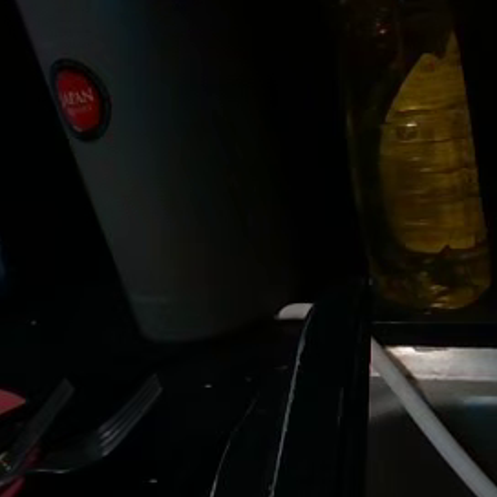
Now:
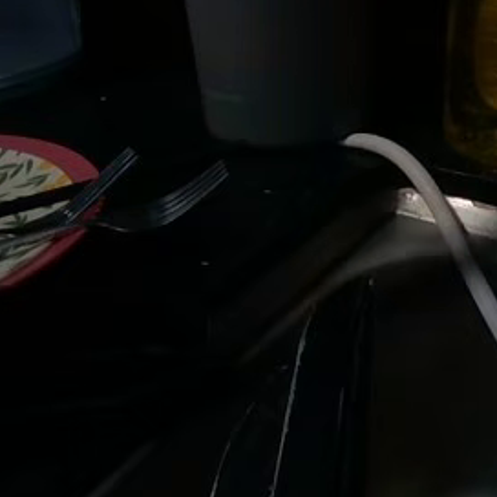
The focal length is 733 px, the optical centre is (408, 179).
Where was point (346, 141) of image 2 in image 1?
[280, 315]
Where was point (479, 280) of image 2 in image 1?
[437, 427]
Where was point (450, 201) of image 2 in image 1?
[392, 352]
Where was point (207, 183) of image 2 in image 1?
[142, 399]
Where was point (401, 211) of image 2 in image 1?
hidden
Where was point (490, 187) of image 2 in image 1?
[427, 329]
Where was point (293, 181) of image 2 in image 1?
[233, 370]
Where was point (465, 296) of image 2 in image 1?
[427, 448]
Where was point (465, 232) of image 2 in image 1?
[412, 380]
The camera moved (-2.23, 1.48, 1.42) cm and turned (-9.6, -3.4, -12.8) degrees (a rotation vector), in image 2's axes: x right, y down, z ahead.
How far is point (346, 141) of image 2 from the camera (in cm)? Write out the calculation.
In image 1: (280, 315)
Lens distortion: small
Without the rotation = (280, 315) rotated by (9.6, 3.4, 12.8) degrees = (313, 165)
Parallax in x = 313 − 346 = -33 px
Pixels from centre = 313 − 408 = -95 px
Depth = (focal length × move right − pixels from centre × move ahead) ÷ parallax = (733 × (-2.23) − (-95) × 1.42) ÷ (-33) = (-1634.59 − (-134.9)) ÷ (-33) = -1499.69 ÷ (-33) = 45.4 cm
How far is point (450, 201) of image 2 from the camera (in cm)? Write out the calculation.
In image 1: (392, 352)
Lens distortion: small
Without the rotation = (392, 352) rotated by (9.6, 3.4, 12.8) degrees = (412, 224)
Parallax in x = 412 − 450 = -38 px
Pixels from centre = 412 − 408 = 4 px
Depth = (focal length × move right − pixels from centre × move ahead) ÷ parallax = (733 × (-2.23) − 4 × 1.42) ÷ (-38) = (-1634.59 − 5.68) ÷ (-38) = -1640.27 ÷ (-38) = 43.2 cm
